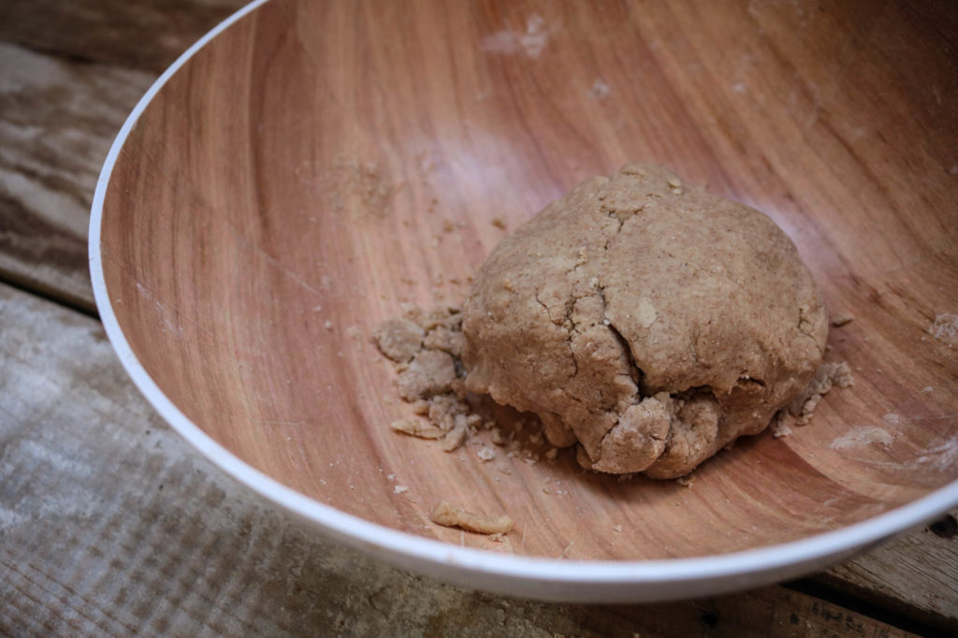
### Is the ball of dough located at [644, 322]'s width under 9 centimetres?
no

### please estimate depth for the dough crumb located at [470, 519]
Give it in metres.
0.328 metres

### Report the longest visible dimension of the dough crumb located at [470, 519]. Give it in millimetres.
27 millimetres

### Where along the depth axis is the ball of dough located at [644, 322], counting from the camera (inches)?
13.1 inches

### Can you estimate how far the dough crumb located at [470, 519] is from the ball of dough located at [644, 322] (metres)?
0.087 metres

